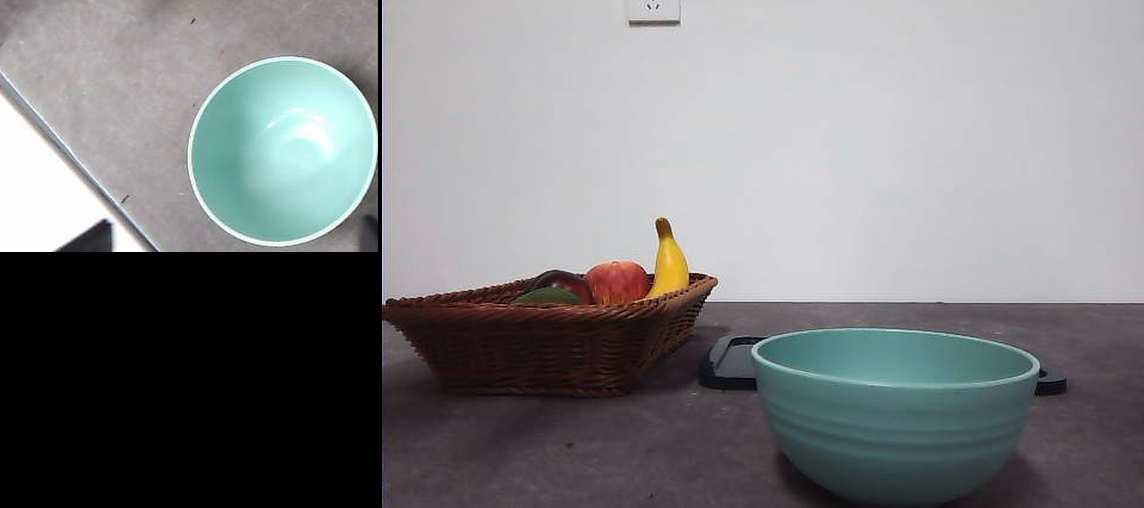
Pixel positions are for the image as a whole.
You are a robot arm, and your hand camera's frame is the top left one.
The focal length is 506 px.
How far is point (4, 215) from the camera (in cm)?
43.4
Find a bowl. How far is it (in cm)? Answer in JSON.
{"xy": [283, 151], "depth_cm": 36.5}
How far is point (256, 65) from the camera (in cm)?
33.5
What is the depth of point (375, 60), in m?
0.368
